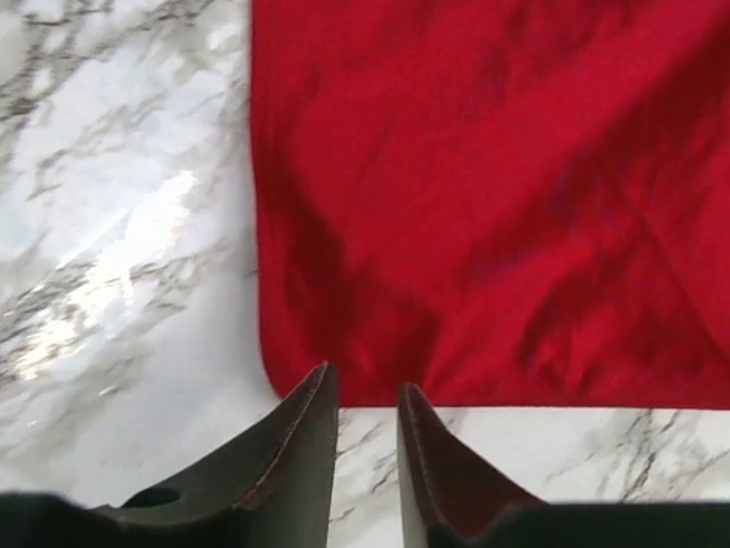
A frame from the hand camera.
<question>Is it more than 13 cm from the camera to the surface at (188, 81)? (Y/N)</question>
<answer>Y.</answer>
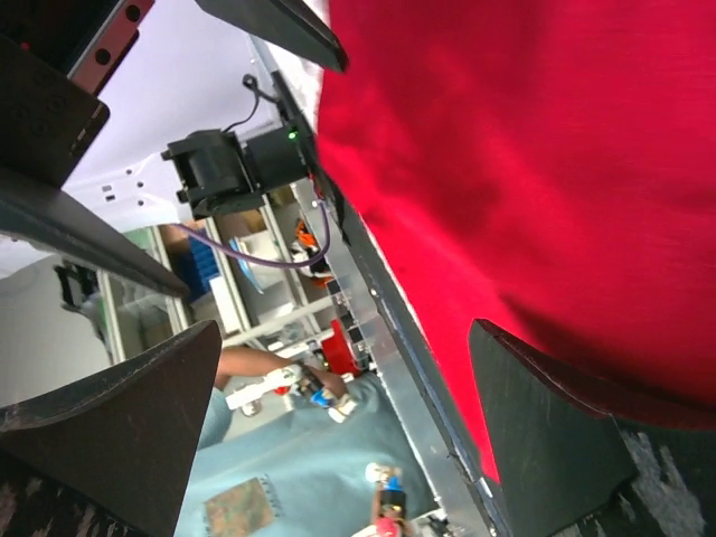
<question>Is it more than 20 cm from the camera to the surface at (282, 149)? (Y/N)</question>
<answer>Y.</answer>
